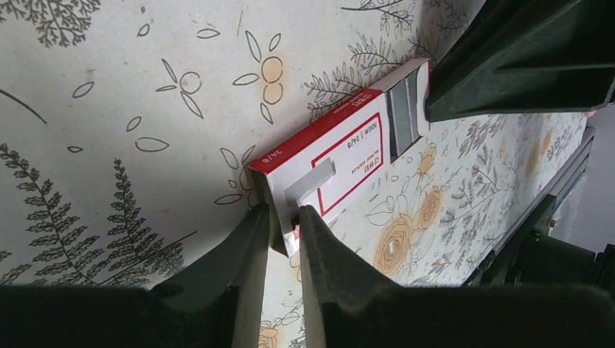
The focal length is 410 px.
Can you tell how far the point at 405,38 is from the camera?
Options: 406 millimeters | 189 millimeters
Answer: 189 millimeters
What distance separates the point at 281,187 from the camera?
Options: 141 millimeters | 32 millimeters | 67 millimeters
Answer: 141 millimeters
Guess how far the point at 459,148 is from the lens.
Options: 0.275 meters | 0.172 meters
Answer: 0.275 meters
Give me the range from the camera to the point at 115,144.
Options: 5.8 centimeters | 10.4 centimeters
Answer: 10.4 centimeters
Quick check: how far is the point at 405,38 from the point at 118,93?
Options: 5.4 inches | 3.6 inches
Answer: 5.4 inches
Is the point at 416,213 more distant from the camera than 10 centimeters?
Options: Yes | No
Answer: Yes
